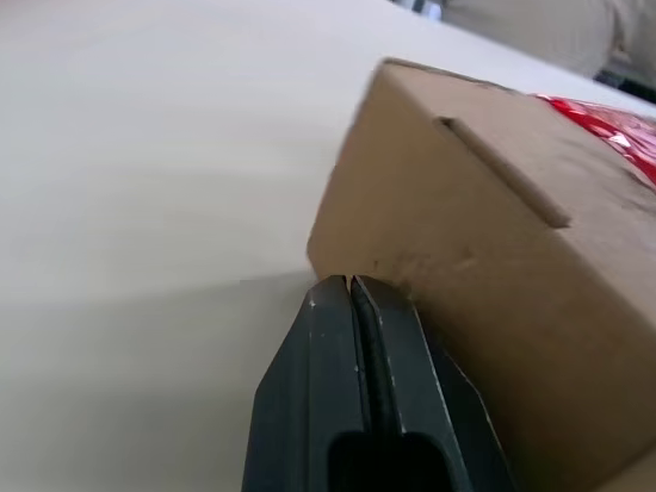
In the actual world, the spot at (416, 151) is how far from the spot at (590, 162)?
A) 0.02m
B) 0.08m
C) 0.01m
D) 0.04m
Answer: D
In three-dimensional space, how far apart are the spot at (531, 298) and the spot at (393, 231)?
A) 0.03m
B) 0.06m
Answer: A
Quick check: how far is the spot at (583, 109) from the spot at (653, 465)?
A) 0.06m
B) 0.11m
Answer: B
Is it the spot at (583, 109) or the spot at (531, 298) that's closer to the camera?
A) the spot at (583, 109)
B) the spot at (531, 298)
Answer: B
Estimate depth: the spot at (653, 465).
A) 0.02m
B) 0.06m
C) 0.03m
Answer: B
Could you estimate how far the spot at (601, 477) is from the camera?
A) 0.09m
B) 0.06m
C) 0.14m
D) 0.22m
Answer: B
